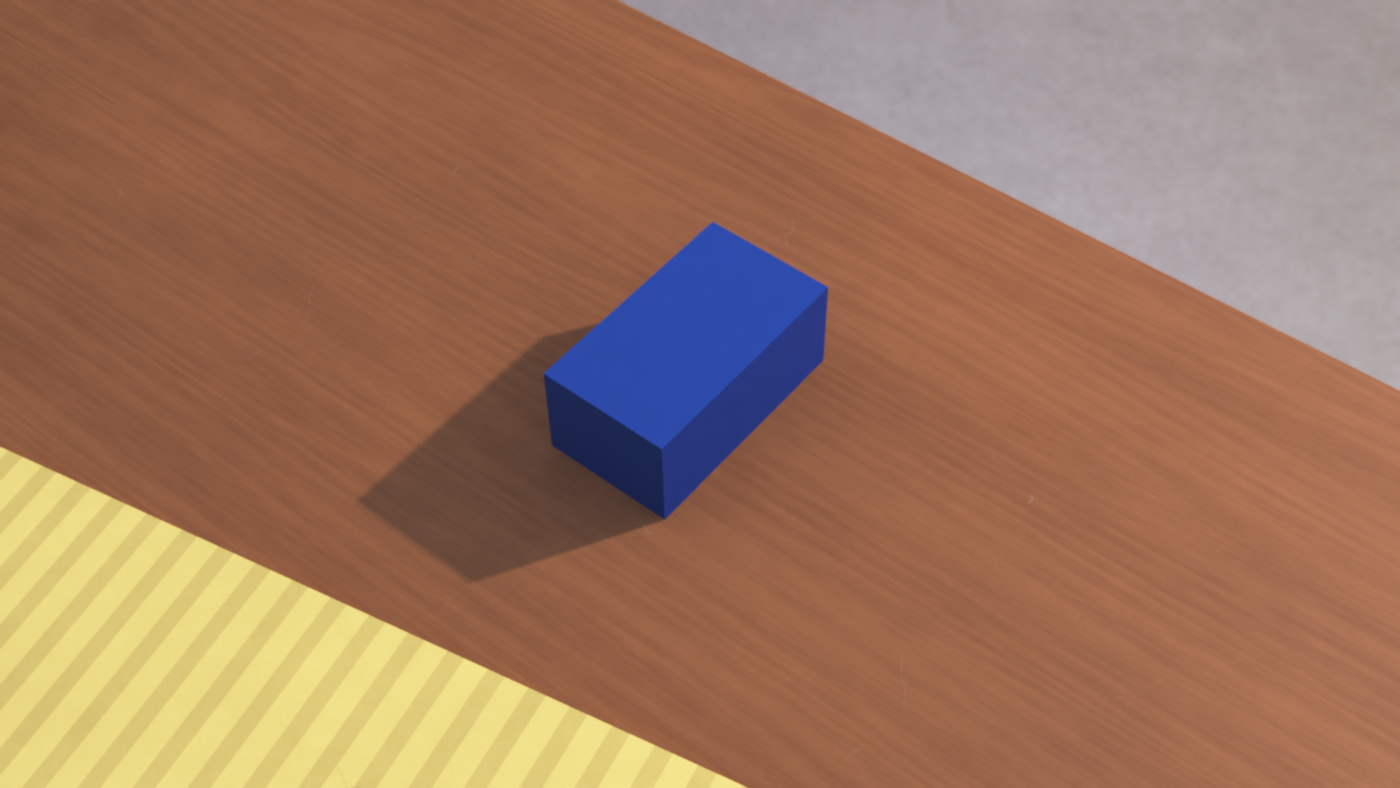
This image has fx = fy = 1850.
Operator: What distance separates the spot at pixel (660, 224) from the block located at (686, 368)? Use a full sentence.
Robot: The estimated distance from the block located at (686, 368) to the spot at pixel (660, 224) is 73 mm.
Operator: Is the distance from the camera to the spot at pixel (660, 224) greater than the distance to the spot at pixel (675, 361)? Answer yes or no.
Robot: Yes
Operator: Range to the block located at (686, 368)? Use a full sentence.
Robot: Seen from the camera, the block located at (686, 368) lies at a depth of 397 mm.
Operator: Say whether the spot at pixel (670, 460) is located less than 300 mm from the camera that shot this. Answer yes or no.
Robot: No
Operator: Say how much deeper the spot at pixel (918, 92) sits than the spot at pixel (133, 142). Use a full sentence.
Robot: The distance from the camera to the spot at pixel (918, 92) exceeds that to the spot at pixel (133, 142) by 1093 mm.
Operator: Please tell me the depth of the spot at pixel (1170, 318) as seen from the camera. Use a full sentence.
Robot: Along the camera's viewing axis, the spot at pixel (1170, 318) is 438 mm out.
